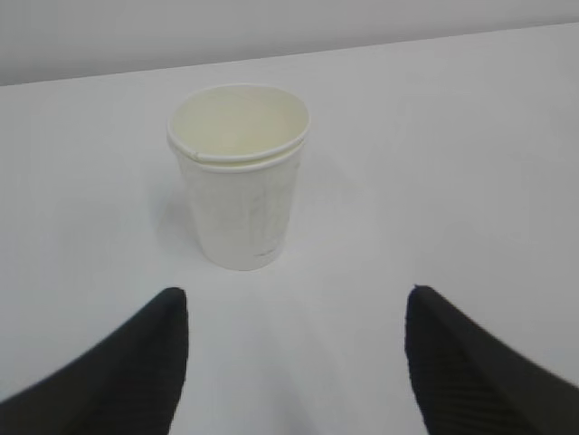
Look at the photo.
- estimated depth of the spot at (379,53): 50.8 cm
- spatial distance the spot at (179,31) to the spot at (573,137): 38.4 cm
- the spot at (545,58) camera distance: 52.1 cm
- depth order the spot at (242,237) vs the spot at (432,75) - farther: the spot at (432,75)
- d(the spot at (242,237), the spot at (511,417)): 18.2 cm
- the spot at (573,137) depth value: 39.2 cm
